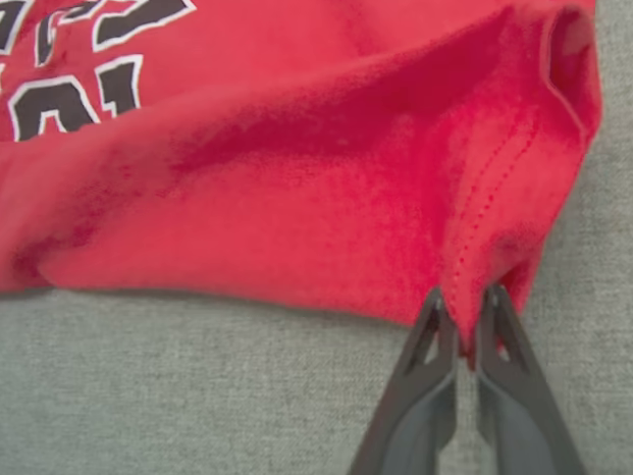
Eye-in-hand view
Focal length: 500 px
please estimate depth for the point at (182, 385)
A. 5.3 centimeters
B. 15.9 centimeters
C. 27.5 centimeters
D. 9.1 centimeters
B
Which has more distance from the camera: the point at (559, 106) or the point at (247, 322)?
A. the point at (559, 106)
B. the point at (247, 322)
B
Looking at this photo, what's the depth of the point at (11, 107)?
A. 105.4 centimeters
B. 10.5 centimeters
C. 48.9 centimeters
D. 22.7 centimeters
D
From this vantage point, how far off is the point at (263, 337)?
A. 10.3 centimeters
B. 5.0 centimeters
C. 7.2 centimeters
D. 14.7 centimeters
D
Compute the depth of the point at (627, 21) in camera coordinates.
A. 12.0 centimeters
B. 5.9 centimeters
A
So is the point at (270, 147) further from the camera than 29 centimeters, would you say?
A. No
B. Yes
A
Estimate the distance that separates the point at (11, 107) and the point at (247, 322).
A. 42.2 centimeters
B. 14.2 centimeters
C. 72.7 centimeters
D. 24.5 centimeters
B
